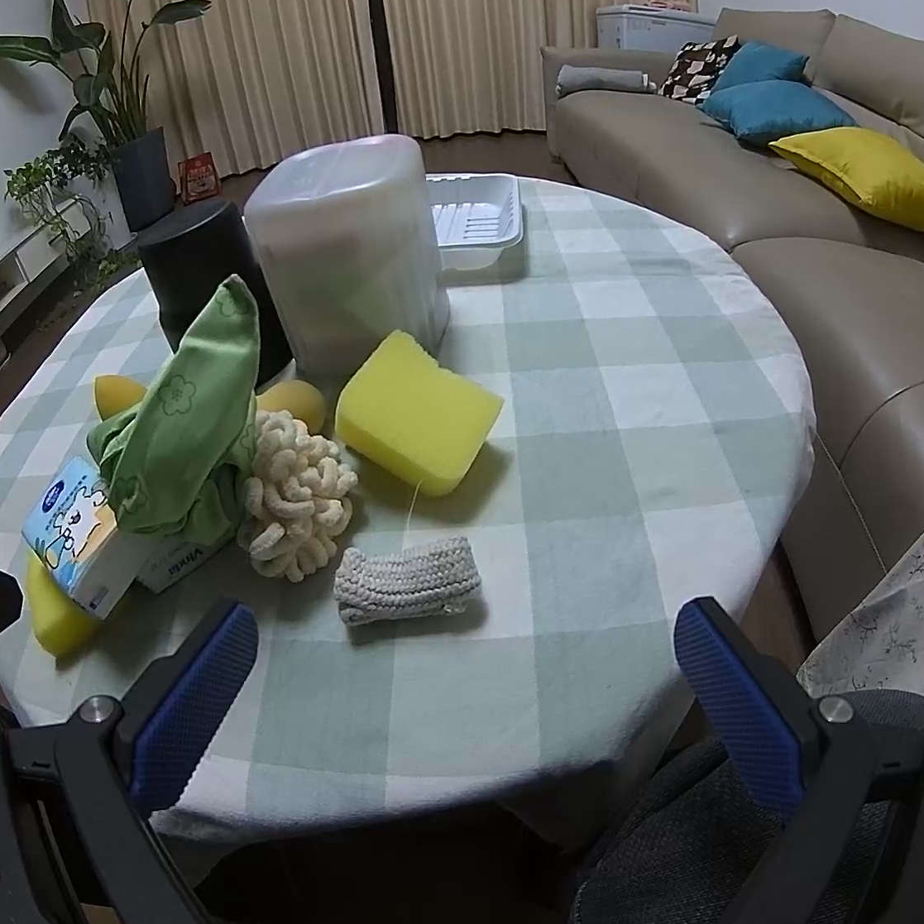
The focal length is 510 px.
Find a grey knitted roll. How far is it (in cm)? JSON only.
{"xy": [409, 574], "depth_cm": 18.0}
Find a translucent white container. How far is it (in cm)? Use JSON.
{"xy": [351, 256], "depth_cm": 23.2}
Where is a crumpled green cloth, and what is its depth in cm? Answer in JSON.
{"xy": [189, 421], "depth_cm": 15.5}
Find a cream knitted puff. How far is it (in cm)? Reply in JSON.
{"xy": [293, 495], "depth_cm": 18.1}
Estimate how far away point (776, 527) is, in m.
0.20
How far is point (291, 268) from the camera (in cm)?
23.6
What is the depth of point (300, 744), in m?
0.16
